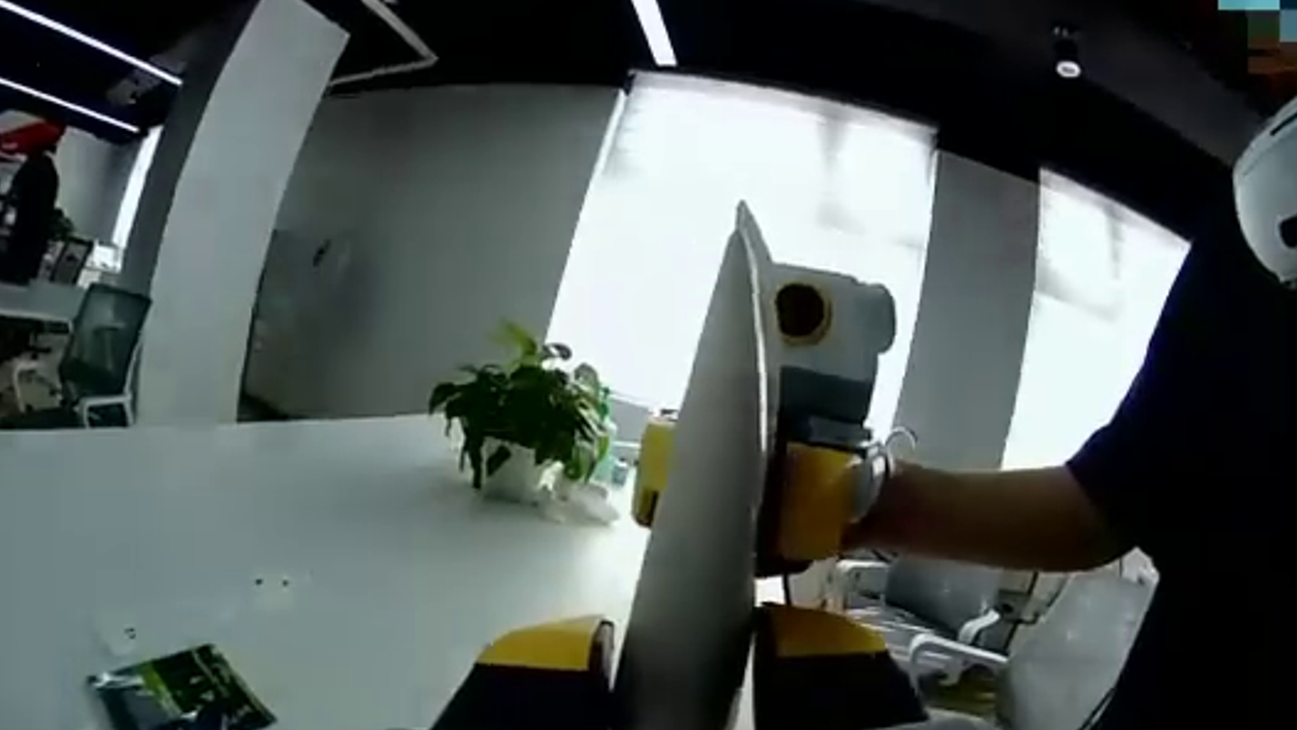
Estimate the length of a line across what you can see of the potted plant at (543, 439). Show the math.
Actual span ≈ 32.8 cm
Opposite edges: (476, 366), (580, 479)
Apparent span = √((580 - 476)² + (479 - 366)²) = 154 px
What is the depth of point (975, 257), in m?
2.252
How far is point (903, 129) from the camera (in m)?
2.365
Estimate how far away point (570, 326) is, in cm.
266.9
